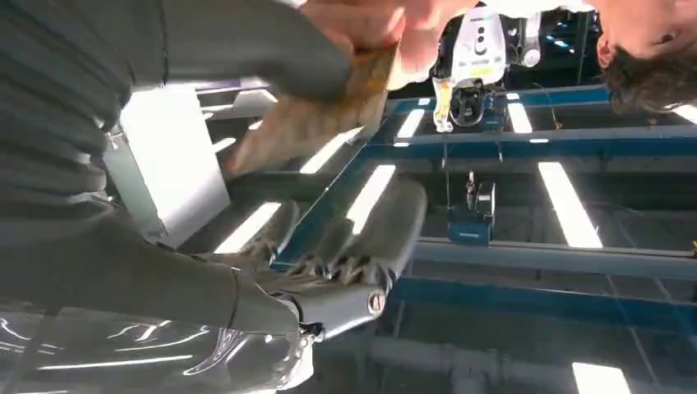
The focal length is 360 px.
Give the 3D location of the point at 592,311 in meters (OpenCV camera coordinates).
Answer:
(1.302, 0.599, 1.885)

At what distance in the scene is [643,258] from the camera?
2042 millimetres

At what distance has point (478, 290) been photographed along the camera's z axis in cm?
205.9

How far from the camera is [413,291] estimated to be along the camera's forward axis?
2.222 metres

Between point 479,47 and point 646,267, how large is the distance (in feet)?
5.273

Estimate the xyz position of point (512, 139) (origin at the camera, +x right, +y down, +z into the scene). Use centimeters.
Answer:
(189.3, -69.4, 410.1)

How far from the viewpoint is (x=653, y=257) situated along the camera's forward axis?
202.8cm

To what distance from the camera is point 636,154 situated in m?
3.709

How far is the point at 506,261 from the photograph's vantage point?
235.1 centimetres

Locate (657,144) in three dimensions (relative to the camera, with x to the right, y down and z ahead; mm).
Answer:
(3160, -573, 3609)

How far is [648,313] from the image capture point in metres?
1.784

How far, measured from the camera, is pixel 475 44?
1760mm

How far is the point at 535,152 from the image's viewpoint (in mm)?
4042
